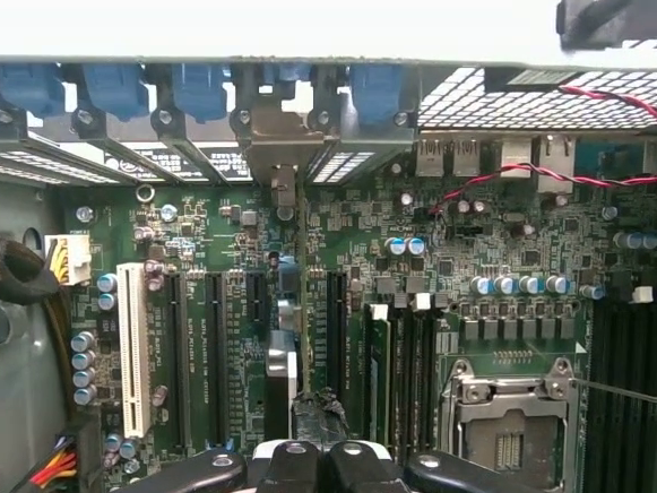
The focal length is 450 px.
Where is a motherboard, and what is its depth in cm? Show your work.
Pixel: (437, 316)
Endpoints: (74, 318), (592, 330)
Apparent span = sqrt((592 - 74)^2 + (330 - 318)^2) = 518 px
Physical span ≈ 27.3 cm
Distance from the camera = focal length * physical span / apparent span = 450 * 27.3 / 518 = 23.7 cm
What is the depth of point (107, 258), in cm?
22.4
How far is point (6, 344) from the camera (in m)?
0.18
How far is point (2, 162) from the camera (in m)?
0.14
